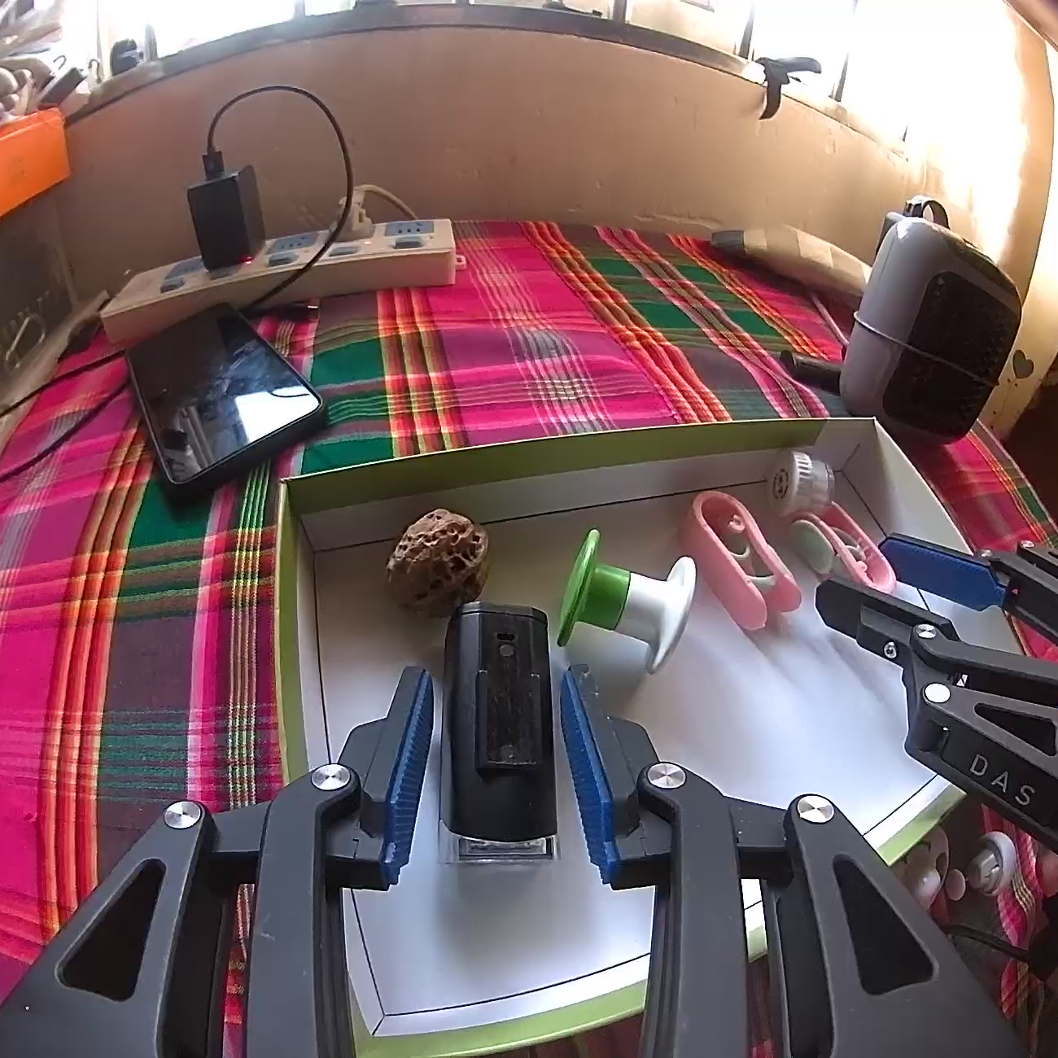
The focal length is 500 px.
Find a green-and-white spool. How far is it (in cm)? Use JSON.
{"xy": [627, 599], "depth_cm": 12.7}
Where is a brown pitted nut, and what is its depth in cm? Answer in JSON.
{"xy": [437, 560], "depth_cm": 13.0}
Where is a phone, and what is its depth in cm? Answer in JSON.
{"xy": [224, 400], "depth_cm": 19.6}
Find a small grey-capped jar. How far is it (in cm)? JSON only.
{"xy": [799, 481], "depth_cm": 15.8}
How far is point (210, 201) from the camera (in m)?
0.217
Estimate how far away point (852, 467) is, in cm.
19.2
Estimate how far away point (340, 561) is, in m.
0.158
